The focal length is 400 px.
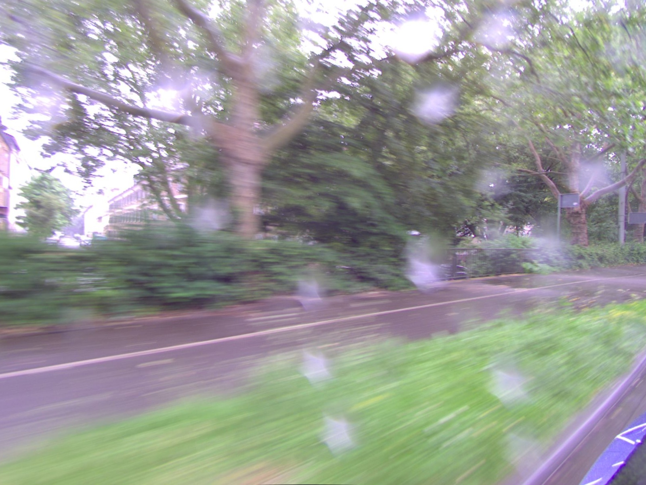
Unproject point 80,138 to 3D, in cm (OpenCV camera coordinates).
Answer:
(-1235, -509, 1986)

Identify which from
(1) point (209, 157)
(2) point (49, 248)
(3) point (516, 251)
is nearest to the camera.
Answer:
(2) point (49, 248)

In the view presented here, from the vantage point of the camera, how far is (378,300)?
8.23m

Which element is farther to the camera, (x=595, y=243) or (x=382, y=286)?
(x=595, y=243)

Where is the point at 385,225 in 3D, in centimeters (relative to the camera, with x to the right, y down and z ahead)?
(150, -39, 967)

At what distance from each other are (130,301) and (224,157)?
3.08 meters

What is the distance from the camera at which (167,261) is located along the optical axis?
6.03 meters

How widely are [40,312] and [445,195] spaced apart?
31.4 ft

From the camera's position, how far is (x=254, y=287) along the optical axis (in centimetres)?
730

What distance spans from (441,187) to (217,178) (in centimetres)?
635

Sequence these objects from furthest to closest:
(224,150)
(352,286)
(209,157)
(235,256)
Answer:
(209,157)
(352,286)
(224,150)
(235,256)

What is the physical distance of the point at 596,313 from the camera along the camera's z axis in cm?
674

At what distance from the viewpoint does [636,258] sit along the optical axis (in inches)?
1043

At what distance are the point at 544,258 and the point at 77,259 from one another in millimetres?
17230

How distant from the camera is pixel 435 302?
821 cm

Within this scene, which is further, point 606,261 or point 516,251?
point 606,261

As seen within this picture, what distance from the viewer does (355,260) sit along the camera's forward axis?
9051 mm

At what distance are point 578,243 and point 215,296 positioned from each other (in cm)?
1922

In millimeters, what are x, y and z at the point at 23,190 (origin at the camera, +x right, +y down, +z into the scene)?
(-34658, -5769, 44969)

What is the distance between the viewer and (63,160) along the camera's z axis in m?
21.7

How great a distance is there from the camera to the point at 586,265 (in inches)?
812

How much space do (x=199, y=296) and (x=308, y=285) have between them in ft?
7.51

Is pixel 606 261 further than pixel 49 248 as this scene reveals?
Yes
